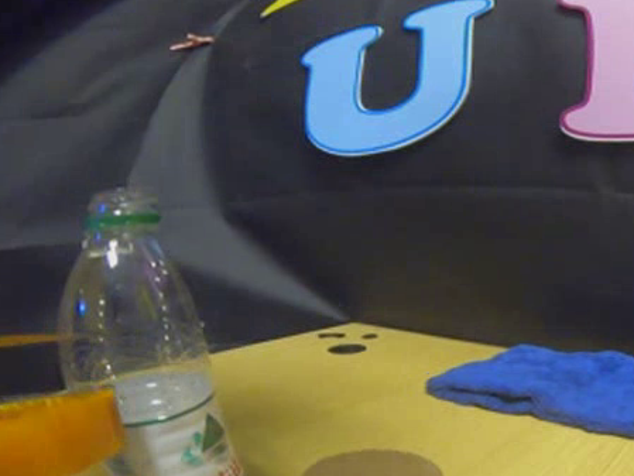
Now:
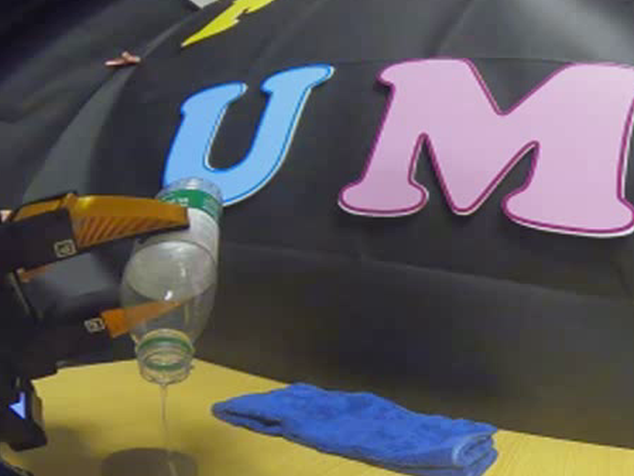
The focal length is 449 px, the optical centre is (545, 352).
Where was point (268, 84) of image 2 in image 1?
[412, 21]
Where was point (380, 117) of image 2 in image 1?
[585, 39]
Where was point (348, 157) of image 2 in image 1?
[552, 84]
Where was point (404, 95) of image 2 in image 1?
[603, 17]
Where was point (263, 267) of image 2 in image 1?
[464, 213]
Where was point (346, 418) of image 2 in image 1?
[608, 386]
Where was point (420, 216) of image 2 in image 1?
out of view
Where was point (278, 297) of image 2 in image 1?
[490, 246]
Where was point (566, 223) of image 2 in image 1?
out of view
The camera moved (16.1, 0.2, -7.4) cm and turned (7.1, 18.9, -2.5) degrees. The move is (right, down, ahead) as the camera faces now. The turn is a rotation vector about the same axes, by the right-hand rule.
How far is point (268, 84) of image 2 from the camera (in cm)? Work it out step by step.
In image 1: (412, 21)
Lens distortion: too large to triangulate
Estimated depth ≈ 52.7 cm
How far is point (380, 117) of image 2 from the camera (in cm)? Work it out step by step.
In image 1: (585, 39)
Lens distortion: too large to triangulate
Estimated depth ≈ 54.2 cm
